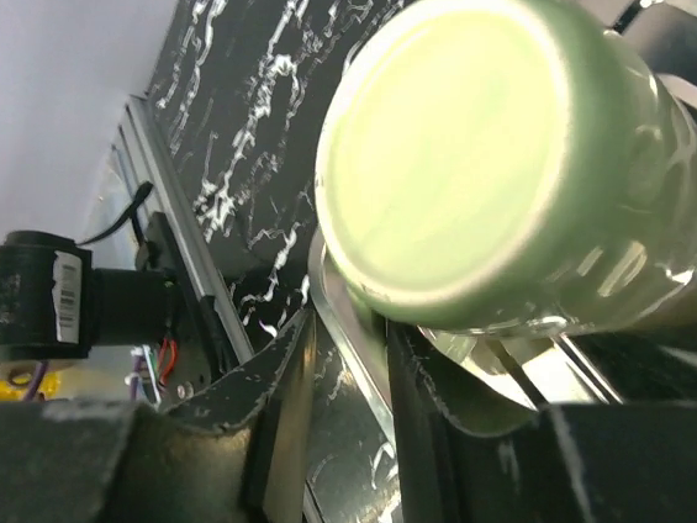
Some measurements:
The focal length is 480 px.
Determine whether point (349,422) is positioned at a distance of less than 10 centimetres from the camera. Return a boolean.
false
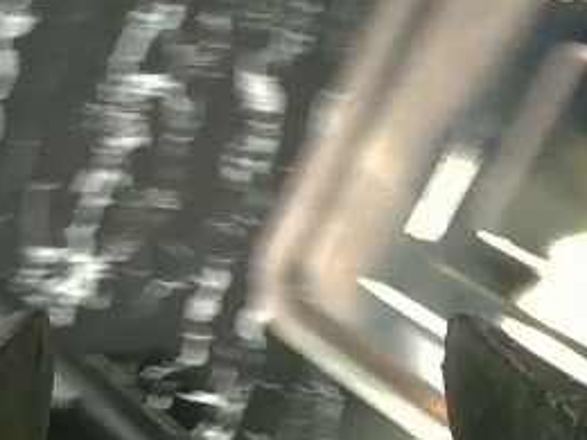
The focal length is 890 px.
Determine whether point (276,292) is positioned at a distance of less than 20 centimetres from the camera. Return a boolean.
false
